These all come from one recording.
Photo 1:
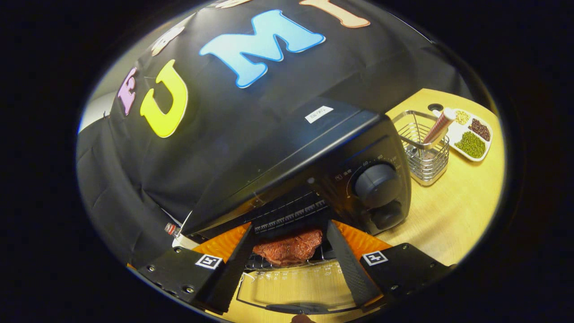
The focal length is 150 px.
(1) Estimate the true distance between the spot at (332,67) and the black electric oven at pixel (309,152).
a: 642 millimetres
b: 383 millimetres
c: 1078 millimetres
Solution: b
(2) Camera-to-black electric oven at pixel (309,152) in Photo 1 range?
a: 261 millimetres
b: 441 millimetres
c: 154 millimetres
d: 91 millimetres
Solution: d
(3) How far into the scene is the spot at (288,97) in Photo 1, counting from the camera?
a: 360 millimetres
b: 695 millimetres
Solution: a
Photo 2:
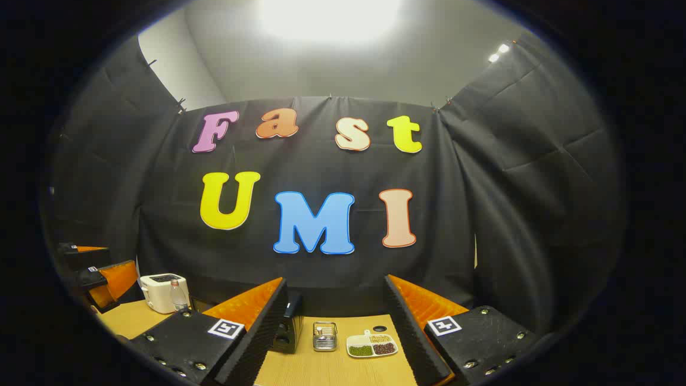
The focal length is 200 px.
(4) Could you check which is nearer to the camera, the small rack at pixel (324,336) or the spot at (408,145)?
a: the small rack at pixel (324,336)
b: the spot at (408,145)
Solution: a
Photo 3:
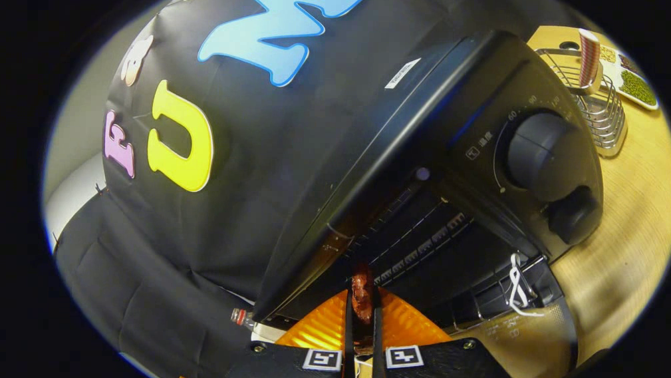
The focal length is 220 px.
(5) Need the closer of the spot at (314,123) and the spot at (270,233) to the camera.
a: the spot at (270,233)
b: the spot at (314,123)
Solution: b
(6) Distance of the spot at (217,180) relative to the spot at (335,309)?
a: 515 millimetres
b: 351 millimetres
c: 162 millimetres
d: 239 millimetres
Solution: a
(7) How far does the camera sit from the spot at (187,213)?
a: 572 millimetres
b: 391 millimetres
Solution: a
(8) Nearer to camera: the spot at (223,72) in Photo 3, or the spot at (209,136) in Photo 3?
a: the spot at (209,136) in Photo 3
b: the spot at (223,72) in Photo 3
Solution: b
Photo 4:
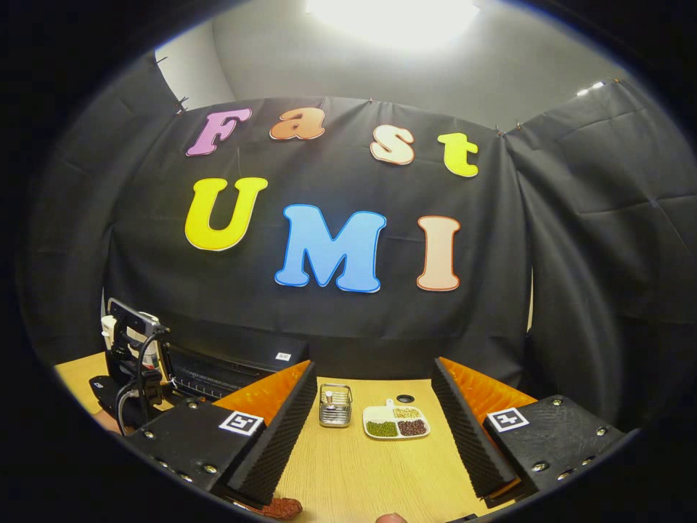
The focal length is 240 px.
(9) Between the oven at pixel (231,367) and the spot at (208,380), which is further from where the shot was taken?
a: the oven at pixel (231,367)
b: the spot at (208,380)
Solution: b
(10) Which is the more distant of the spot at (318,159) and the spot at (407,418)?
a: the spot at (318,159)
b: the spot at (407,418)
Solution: a
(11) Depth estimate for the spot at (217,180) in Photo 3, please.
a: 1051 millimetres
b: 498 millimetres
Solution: b
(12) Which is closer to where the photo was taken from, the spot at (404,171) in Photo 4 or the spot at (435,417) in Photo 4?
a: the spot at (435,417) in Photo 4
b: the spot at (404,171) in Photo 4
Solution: a
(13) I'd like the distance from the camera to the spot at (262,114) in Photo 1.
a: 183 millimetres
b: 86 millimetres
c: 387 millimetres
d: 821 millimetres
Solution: c
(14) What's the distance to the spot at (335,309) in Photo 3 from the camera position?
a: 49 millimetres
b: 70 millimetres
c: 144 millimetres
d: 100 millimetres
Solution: d
